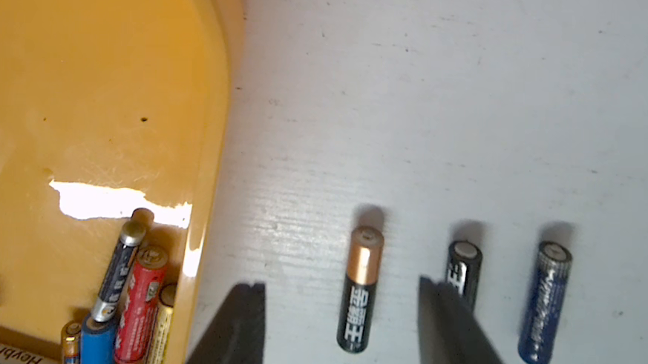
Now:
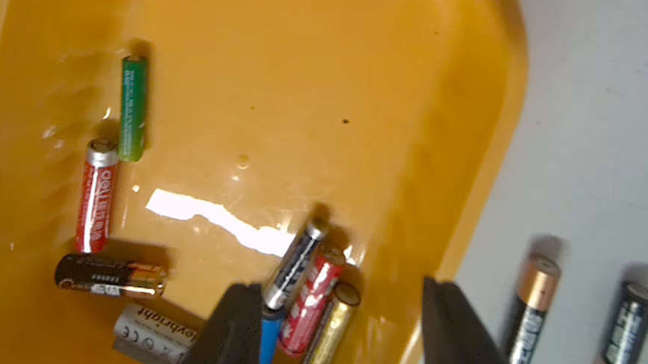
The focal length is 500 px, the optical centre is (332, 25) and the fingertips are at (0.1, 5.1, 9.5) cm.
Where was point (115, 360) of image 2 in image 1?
out of view
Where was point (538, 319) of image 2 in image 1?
[365, 294]
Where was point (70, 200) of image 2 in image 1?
out of view
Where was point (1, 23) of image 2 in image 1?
out of view
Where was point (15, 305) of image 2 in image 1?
out of view
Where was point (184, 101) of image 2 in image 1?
out of view
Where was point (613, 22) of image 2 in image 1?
out of view
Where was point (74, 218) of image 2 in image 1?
out of view
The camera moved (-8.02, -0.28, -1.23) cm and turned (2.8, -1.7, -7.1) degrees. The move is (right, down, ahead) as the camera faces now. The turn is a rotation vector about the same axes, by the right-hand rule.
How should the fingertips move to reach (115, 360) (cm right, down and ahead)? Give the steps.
Same point in image 1: out of view, so can't triangulate
Depth by eye ≈ 23.1 cm
Right of the camera ≈ -10.1 cm
Down from the camera ≈ 14.5 cm
Offset = (right, down, depth) − fingertips = (-10.1, 14.5, 23.1) − (0.1, 5.1, 9.5) = (-10.2, 9.4, 13.6) cm
If I closed now, would that point be between the fingertips? no
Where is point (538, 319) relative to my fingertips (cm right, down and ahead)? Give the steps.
Same point in image 1: (365, 294)
Lens distortion: small
Corrected for the turn = (365, 294) rotated by (-2.8, 1.7, 7.1) degrees = (345, 330)
Shift in x = 345 − 538 = -193 px
Pixels from centre = 345 − 332 = 13 px
Depth = (focal length × move right − pixels from centre × move ahead) / shift = (500 × (-8.02) − 13 × (-1.23)) / (-193) = (-4010 − (-15.99)) / (-193) = -3994.01 / (-193) = 20.7 cm
Right of the camera ≈ 8.5 cm
Down from the camera ≈ 11.4 cm
Offset = (right, down, depth) − fingertips = (8.5, 11.4, 20.7) − (0.1, 5.1, 9.5) = (8.4, 6.3, 11.2) cm
If I closed now, would that point be between the fingertips? no
